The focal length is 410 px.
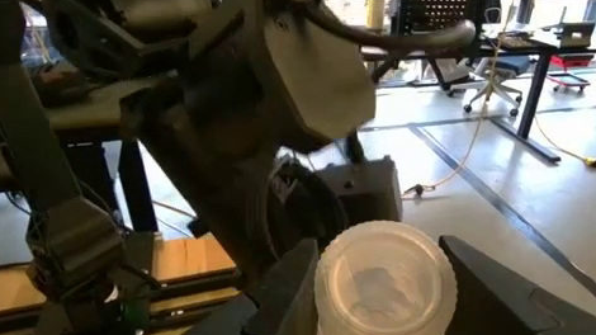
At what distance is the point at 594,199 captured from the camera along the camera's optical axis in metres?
2.212

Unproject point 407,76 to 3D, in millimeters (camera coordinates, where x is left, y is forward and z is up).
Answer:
(-1055, 3866, 865)

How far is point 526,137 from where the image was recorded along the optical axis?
9.476 ft

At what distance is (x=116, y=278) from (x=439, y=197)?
2.031m

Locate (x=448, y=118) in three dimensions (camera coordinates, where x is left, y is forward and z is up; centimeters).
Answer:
(-123.2, 326.0, 40.0)

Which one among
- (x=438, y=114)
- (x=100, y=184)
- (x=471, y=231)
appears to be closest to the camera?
(x=100, y=184)

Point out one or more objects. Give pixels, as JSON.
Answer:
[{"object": "clear white-capped bottle", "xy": [381, 298]}]

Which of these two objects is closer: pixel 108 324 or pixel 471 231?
pixel 108 324

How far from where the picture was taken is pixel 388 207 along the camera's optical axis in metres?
0.232

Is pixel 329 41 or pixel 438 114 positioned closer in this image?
pixel 329 41

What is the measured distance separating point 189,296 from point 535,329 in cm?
55.6

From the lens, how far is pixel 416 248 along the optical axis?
0.094 metres

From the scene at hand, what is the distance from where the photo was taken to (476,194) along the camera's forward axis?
229.9cm

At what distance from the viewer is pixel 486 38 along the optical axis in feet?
7.581

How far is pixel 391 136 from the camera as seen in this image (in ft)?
9.771

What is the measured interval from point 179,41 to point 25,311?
0.487 meters

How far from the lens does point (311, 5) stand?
0.602 ft

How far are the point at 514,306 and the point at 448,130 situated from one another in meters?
3.221
